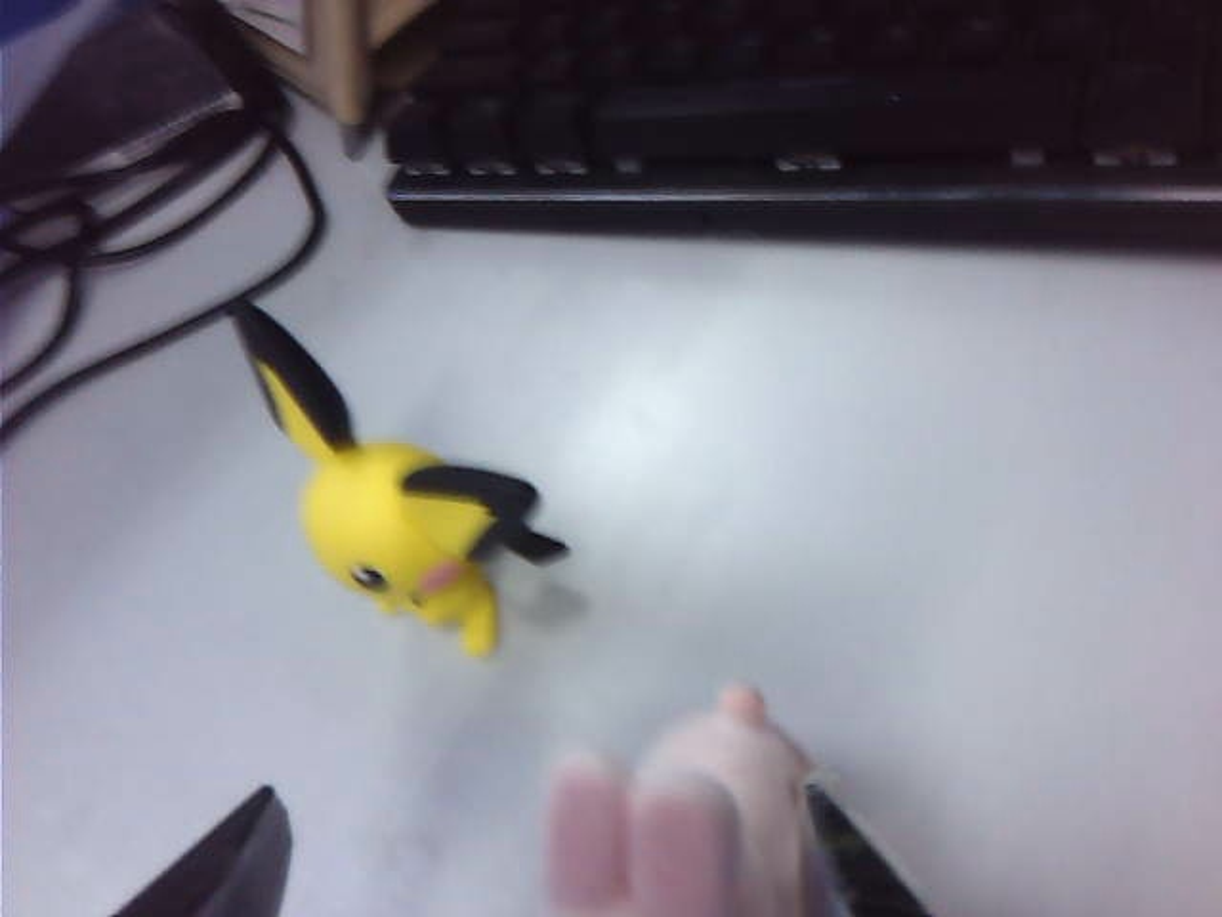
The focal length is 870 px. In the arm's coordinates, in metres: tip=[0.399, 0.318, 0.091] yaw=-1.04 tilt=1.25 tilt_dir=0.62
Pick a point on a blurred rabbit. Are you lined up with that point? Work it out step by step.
Blurred rabbit: at (697, 824)
Going straight down, the gripper lands at: (540, 793)
Gap right in the image ~ 0.017 m
Gap up in the image ~ -0.004 m
Image right, in the arm's axes = (cos(yaw), sin(yaw)) = (cos(-1.04), sin(-1.04)) = (0.506, -0.862)
Image up, in the arm's axes = (-sin(yaw), cos(yaw)) = (0.862, 0.506)
Move = gap right * image right + gap up * image up = 0.017 * (0.506, -0.862) + (-0.004) * (0.862, 0.506) = (0.005, -0.017) m
Goal = tip + move = (0.399, 0.318) + (0.005, -0.017) = (0.404, 0.301) m
Distance to move = sqrt(0.005**2 + (-0.017)**2) = 0.018 m
Lined up (within 0.02 m)? 0.018 < 0.02, so yes
